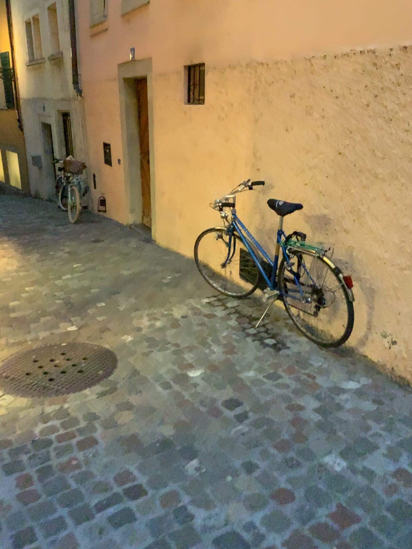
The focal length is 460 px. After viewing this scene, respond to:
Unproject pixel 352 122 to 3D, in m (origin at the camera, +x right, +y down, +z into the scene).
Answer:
(0.86, -0.86, 2.68)

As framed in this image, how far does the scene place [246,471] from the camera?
1885 mm

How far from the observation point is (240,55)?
3717mm

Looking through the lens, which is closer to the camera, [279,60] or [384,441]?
[384,441]

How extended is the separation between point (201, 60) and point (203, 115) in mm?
510

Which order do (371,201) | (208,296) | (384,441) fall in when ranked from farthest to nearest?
(208,296) → (371,201) → (384,441)

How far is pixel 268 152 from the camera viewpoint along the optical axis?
351cm

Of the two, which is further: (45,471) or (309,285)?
(309,285)

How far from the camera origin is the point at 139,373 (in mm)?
2730

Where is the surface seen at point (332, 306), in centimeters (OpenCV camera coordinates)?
(84, 25, 303)

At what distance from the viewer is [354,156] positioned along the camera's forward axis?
2.70m

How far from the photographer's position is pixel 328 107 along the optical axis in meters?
2.85

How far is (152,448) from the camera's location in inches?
79.6

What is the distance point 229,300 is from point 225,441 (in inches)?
75.6

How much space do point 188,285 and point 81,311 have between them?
3.45ft

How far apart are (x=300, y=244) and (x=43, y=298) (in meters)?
2.38

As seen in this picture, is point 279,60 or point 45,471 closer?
point 45,471

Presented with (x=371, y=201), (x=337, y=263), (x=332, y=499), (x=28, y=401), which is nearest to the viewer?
(x=332, y=499)

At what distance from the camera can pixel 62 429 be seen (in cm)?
215

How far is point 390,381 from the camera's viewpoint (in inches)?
102

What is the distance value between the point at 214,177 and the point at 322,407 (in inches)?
103

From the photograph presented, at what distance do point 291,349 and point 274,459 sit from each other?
1.13 meters

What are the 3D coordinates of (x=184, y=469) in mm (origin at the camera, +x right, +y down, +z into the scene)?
(-85, 832, 1891)
